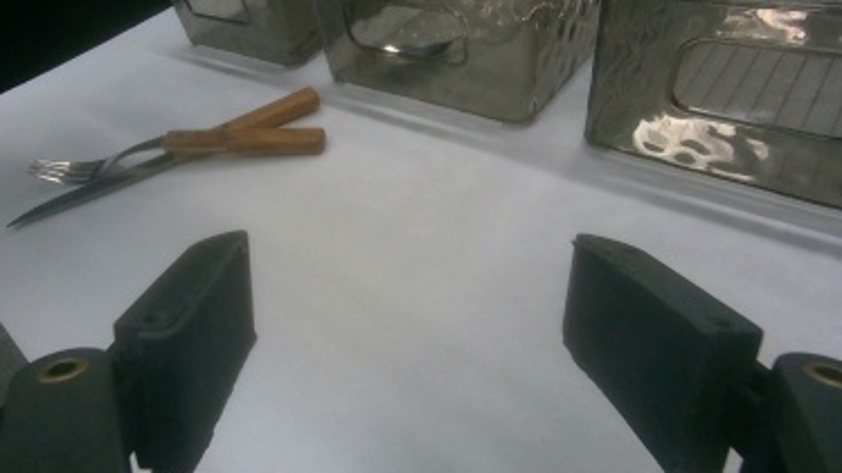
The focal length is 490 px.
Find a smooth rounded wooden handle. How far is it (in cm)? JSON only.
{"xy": [217, 140], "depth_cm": 29.0}
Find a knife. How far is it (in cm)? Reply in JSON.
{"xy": [251, 140], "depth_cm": 28.6}
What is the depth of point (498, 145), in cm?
25.9
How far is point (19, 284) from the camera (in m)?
0.255
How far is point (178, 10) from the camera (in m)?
0.421
